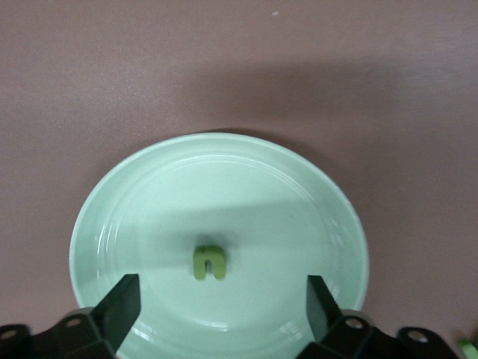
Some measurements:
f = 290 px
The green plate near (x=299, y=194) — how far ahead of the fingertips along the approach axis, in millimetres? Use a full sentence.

Projected onto the approach axis, the distance from the fingertips to the green plate near (x=299, y=194) comes to 40 mm.

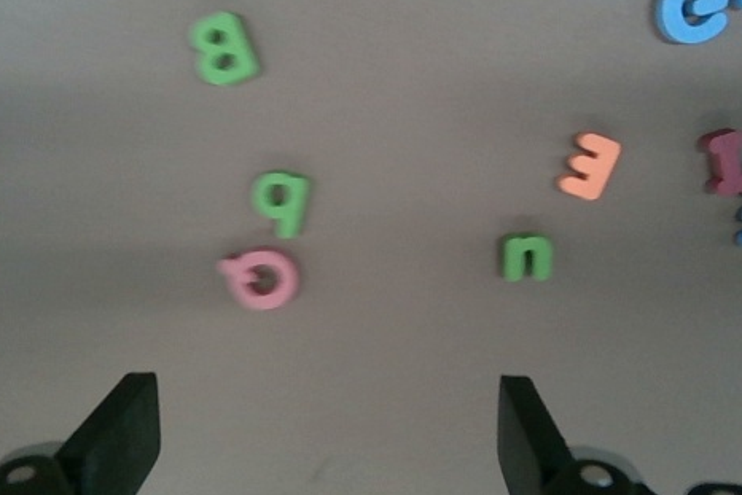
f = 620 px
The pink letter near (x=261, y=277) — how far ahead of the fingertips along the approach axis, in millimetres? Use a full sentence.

Projected onto the approach axis, the distance from the fingertips to the pink letter near (x=261, y=277) comes to 156 mm.

